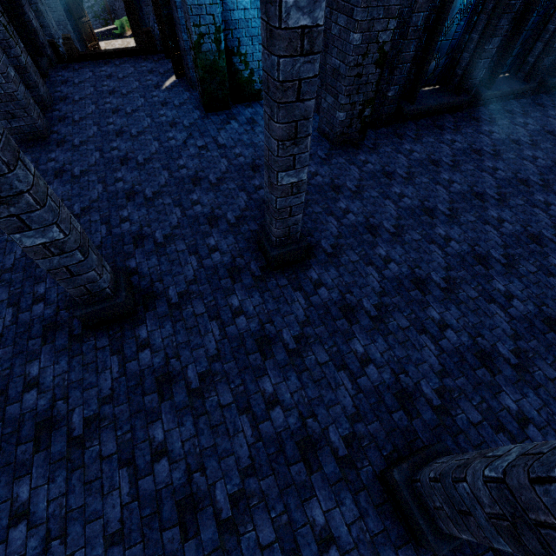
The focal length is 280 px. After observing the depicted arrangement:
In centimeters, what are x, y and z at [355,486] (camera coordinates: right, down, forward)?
(91, 245, 326)

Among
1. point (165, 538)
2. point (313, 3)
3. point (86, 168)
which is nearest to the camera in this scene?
point (313, 3)

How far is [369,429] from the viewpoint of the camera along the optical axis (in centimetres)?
362

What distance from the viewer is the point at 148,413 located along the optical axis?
3684 mm

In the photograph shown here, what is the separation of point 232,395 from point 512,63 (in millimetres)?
13155

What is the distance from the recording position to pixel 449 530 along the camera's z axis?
2480 millimetres

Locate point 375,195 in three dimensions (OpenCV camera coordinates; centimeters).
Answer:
(228, -192, 649)

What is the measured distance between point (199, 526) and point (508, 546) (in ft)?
9.26

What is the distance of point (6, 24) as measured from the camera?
7.40 m

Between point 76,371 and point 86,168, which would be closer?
point 76,371

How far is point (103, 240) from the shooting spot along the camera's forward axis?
549cm

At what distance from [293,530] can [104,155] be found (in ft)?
28.4

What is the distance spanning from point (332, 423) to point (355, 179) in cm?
553

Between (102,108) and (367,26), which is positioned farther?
(102,108)

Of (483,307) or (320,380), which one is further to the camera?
(483,307)

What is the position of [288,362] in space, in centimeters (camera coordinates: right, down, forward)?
(16, 125, 412)

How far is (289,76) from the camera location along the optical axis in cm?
279

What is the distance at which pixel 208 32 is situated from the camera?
7.32 metres

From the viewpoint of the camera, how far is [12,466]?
3.31 meters

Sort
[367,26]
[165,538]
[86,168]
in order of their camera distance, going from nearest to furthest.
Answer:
[165,538] → [367,26] → [86,168]

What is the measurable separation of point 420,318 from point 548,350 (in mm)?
1910

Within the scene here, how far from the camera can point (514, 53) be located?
29.0 ft

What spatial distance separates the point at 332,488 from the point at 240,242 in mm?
4133
